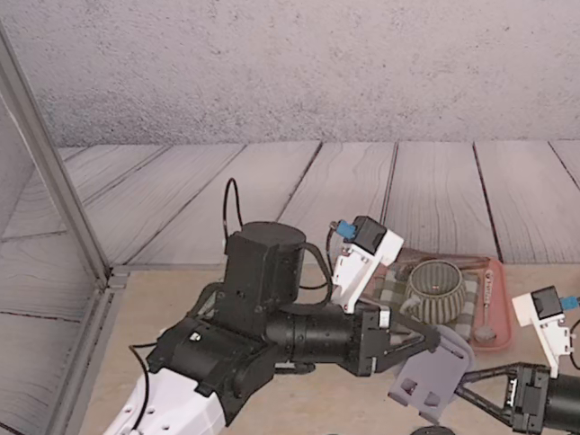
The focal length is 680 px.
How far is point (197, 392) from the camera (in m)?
0.510
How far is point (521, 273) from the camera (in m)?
1.232
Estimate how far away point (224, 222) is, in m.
0.561
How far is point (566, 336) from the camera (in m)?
0.690
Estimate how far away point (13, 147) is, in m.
1.014
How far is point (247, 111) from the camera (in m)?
1.041
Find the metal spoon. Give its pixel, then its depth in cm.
(483, 335), 110.9 cm
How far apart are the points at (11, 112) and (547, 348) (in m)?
0.839
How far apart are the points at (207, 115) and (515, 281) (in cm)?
59.2
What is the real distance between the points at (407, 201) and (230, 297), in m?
0.643
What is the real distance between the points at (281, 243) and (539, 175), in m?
0.681
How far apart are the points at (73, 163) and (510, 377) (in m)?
0.819
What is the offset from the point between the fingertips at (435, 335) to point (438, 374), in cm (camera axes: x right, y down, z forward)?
0.4, 4.0, 1.3
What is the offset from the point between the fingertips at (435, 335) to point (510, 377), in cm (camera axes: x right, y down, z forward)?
7.5, 4.3, -0.5
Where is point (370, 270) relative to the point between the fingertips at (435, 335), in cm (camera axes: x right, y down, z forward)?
-6.5, -6.2, -5.3
